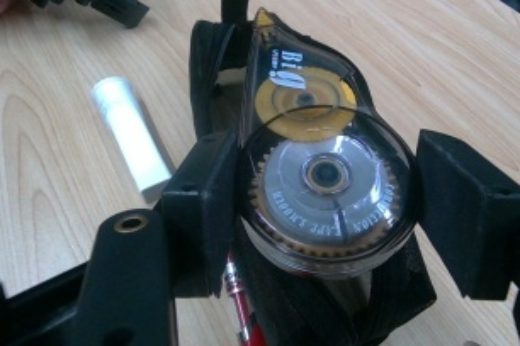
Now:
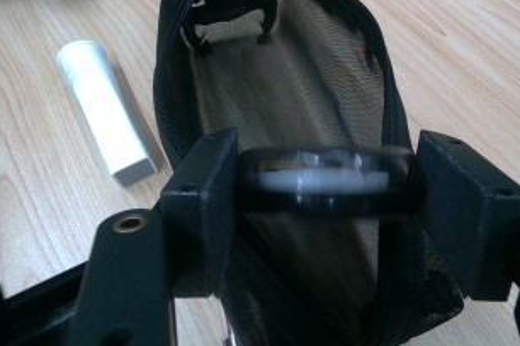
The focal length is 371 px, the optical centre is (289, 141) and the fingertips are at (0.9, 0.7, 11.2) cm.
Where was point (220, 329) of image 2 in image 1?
[230, 325]
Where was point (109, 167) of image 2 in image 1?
[138, 185]
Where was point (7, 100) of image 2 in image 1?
[42, 125]
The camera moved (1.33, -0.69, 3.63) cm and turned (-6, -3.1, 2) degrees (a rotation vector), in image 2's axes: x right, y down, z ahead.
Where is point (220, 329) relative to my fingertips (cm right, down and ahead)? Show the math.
In image 1: (230, 325)
Lens distortion: small
With the camera's turn undone = (230, 325) rotated by (6, 3.1, -2) degrees = (258, 279)
Disparity in y = 279 - 329 = -50 px
Pixels from centre = 279 - 141 = 138 px
Depth = (focal length · move down - pixels from centre · move ahead) / disparity = (371 · (-0.69) - 138 · 3.63) / (-50) = (-255.99 - 500.94) / (-50) = -756.93 / (-50) = 15.1 cm
Right of the camera = (x - centre x) · depth / focal length = (220 - 289) · 15.1 / 371 = -2.8 cm
Down from the camera = (y - centre y) · depth / focal length = (329 - 141) · 15.1 / 371 = 7.7 cm
Offset = (right, down, depth) - fingertips = (-2.8, 7.7, 15.1) - (0.9, 0.7, 11.2) = (-3.7, 7.0, 3.9) cm
Between the fingers? no
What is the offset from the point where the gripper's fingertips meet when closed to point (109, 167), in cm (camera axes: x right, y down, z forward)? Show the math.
In image 1: (138, 185)
Lens distortion: small
With the camera's turn undone = (138, 185) rotated by (6, 3.1, -2) degrees = (163, 150)
Disparity in x = 163 - 109 = 54 px
Pixels from centre = 163 - 289 = -126 px
Depth = (focal length · move right - pixels from centre · move ahead) / disparity = (371 · 1.33 - (-126) · 3.63) / 54 = (493.43 - (-457.38)) / 54 = 950.81 / 54 = 17.6 cm
Right of the camera = (x - centre x) · depth / focal length = (109 - 289) · 17.6 / 371 = -8.5 cm
Down from the camera = (y - centre y) · depth / focal length = (167 - 141) · 17.6 / 371 = 1.2 cm
Offset = (right, down, depth) - fingertips = (-8.5, 1.2, 17.6) - (0.9, 0.7, 11.2) = (-9.4, 0.5, 6.4) cm
Between the fingers? no
